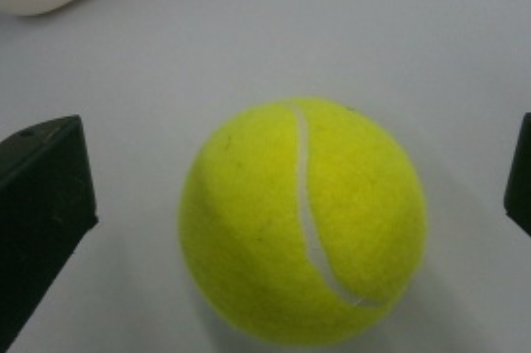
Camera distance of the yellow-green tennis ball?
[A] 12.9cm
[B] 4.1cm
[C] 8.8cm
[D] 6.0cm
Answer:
[C]
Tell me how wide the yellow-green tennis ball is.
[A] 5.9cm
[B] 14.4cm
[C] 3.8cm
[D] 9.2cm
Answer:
[A]
